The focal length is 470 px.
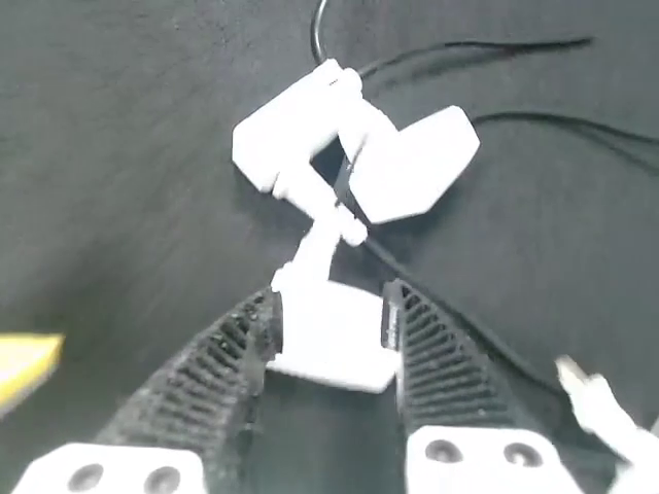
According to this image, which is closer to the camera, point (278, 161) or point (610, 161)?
point (278, 161)

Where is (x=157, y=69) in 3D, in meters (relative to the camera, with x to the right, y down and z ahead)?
(-0.069, -0.071, 0.195)

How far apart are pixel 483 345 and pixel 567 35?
6.21 inches

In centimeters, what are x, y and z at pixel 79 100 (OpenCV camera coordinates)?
(-9.8, -5.6, 18.8)

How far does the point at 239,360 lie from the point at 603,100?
0.22 meters

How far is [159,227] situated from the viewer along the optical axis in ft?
0.60

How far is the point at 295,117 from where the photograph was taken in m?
0.17

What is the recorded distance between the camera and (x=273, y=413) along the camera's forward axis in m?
0.18

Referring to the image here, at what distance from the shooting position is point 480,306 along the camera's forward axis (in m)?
0.20

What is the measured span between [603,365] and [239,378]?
176 mm

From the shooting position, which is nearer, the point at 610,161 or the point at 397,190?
the point at 397,190

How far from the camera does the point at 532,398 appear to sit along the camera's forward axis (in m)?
0.20

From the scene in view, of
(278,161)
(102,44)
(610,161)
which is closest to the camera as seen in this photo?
(278,161)

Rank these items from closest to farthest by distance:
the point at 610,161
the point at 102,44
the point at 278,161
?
the point at 278,161 < the point at 102,44 < the point at 610,161

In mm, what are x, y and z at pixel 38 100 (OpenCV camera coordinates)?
(-113, -55, 186)

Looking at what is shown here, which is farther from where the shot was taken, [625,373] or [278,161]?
[625,373]

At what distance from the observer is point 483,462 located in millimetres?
73

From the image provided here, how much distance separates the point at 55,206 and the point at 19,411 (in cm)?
7.5

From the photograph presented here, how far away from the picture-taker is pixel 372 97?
20.8 centimetres

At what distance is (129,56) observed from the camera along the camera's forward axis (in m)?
0.19

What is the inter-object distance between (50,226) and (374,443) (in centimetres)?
14.9

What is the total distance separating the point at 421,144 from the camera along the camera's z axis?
174mm

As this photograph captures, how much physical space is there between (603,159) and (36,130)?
24.7 cm
